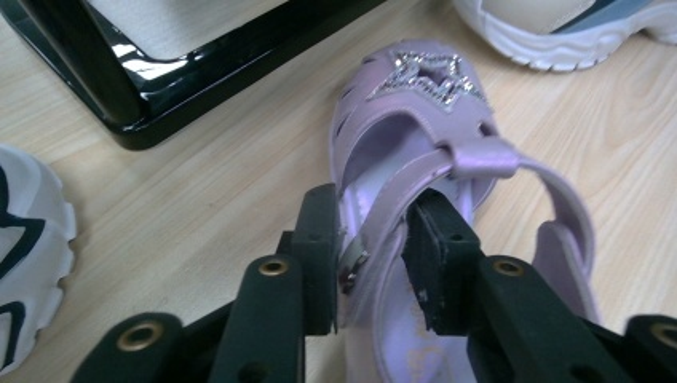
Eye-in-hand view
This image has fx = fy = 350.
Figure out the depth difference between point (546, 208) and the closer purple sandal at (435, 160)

0.081 metres

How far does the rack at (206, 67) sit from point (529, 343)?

0.178 metres

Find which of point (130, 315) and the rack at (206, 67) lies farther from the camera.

the rack at (206, 67)

